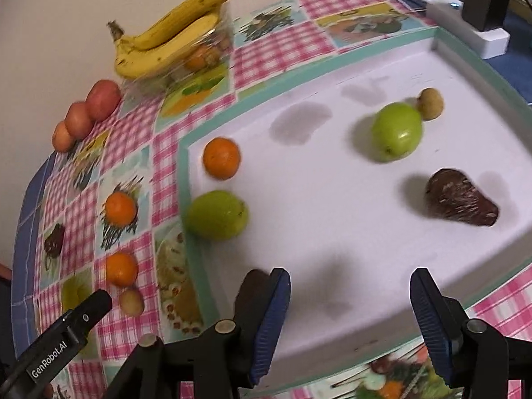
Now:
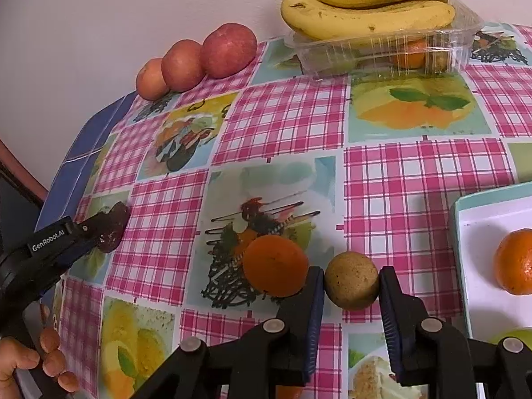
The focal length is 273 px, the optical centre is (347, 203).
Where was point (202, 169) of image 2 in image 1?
[95, 181]
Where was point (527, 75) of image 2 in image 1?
[286, 34]
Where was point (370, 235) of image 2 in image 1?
[162, 178]
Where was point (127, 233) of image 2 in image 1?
[66, 238]
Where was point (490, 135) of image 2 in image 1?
[228, 93]
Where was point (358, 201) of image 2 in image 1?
[158, 163]
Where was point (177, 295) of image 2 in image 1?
[91, 255]
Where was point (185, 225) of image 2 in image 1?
[91, 216]
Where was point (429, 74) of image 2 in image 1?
[209, 68]
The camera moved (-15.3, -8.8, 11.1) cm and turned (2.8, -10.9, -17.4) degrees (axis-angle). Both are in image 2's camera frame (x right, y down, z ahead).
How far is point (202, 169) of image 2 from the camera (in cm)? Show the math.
Same point in image 1: (95, 181)
Lens distortion: too large to triangulate
Depth by eye: about 23.0 cm
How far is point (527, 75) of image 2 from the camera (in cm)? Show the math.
Same point in image 1: (286, 34)
Lens distortion: too large to triangulate
Depth by eye: about 23.4 cm
